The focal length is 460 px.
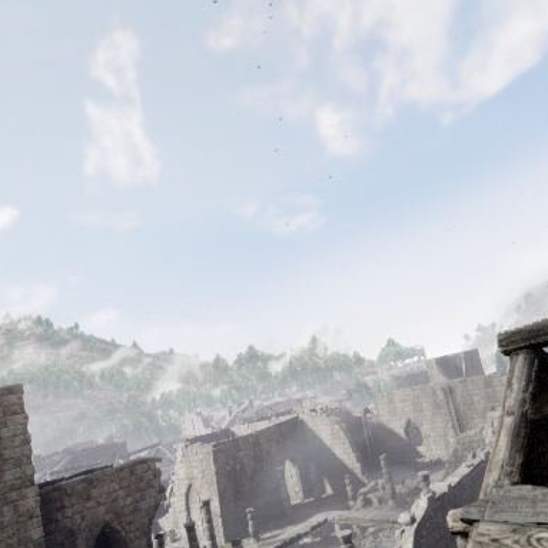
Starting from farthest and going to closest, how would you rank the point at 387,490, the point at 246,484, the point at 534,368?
the point at 246,484 → the point at 387,490 → the point at 534,368

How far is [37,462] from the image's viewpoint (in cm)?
7252

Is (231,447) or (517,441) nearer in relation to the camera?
(517,441)

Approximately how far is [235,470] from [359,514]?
9.92 meters

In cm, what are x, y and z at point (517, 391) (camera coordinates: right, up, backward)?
(357, -175, -631)

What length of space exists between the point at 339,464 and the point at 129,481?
20431 millimetres

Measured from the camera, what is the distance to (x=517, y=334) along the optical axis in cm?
715

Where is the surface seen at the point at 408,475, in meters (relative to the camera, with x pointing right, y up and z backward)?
(11.68, -17.59, -37.28)

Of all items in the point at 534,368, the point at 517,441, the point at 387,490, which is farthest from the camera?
the point at 387,490

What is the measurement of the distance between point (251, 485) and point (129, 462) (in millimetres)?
14982

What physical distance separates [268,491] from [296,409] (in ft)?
58.9

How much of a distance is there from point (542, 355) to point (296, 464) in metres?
34.9

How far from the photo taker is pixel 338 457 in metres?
37.2

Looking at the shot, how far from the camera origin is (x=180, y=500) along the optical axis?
35474 millimetres

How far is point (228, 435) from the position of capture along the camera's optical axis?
46.1 metres

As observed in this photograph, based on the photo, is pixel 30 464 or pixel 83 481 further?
pixel 83 481

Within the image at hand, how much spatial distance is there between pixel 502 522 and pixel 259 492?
33747mm

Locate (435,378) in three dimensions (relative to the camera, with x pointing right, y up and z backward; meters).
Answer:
(25.71, -16.89, -69.25)

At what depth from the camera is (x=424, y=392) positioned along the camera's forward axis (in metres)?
42.0

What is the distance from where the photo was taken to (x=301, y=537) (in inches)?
1127

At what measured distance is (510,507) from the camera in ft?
15.3

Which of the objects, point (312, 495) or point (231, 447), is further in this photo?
point (312, 495)

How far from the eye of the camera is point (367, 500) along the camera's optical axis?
31.7m
